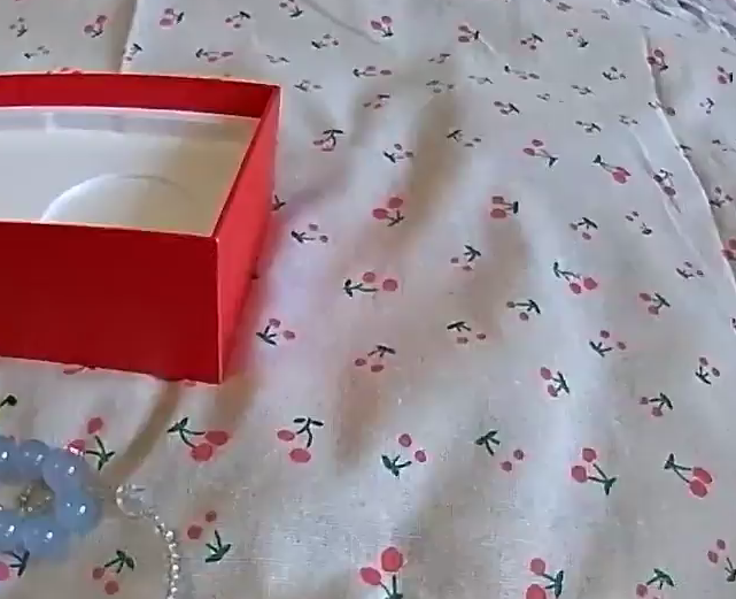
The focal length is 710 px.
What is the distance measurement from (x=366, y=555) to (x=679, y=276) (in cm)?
17.9

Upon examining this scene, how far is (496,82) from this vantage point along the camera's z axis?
341 millimetres

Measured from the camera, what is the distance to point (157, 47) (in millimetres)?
346

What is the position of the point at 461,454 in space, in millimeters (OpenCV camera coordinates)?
(27, 44, 199)

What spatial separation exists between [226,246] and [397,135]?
0.140 m

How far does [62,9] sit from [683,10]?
15.36 inches

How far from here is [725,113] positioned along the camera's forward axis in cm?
36.8

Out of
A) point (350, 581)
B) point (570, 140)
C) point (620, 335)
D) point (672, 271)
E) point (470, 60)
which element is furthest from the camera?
point (470, 60)

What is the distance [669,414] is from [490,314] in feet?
0.229

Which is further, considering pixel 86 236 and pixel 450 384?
pixel 450 384

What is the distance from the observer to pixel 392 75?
1.138 feet

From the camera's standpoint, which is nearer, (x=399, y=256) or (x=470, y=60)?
(x=399, y=256)

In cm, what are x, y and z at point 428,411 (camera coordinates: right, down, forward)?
(1.8, 3.3, 20.7)

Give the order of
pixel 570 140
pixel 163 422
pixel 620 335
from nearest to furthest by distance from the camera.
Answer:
pixel 163 422 → pixel 620 335 → pixel 570 140

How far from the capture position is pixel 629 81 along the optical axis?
0.371 meters

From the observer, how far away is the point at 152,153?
23.6 centimetres

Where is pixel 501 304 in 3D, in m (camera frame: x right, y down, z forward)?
(0.045, 0.000, 0.242)

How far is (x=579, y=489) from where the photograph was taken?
0.200 meters

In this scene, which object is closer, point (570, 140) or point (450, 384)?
point (450, 384)

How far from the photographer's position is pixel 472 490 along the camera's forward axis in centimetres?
19.2

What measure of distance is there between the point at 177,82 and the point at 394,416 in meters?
0.140

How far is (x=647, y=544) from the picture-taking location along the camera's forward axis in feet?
0.623

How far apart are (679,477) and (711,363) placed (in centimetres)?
5.6
